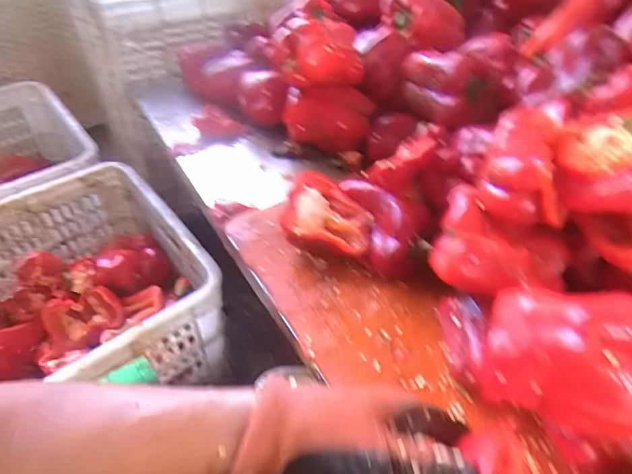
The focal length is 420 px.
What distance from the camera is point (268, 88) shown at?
0.677 meters

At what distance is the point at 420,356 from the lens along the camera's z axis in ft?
1.214

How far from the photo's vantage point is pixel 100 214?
82.4cm

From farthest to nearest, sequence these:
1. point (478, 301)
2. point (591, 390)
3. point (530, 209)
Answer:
point (478, 301), point (530, 209), point (591, 390)

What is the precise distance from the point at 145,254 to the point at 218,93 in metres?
0.308

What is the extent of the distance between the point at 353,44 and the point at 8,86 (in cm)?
105.1

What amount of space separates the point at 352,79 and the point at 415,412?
18.27 inches

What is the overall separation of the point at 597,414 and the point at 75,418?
307 millimetres

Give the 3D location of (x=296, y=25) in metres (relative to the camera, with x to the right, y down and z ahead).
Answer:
(-0.026, -0.279, 0.560)

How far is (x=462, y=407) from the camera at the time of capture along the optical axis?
1.137 feet

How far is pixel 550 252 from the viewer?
356 millimetres

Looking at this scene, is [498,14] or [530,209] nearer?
[530,209]

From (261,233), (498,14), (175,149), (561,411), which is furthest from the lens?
(498,14)

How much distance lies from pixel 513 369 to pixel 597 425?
0.173ft

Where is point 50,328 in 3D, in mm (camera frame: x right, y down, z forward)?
(-410, 142, 656)

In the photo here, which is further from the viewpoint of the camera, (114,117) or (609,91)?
(114,117)

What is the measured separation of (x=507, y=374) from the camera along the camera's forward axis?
0.281 metres

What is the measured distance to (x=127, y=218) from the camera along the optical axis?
0.850 meters

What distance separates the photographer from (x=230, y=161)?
732mm

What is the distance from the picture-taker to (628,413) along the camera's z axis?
0.231m

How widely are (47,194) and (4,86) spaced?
2.206 ft

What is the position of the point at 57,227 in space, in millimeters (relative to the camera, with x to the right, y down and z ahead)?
(-484, -17, 795)

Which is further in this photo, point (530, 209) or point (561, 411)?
point (530, 209)
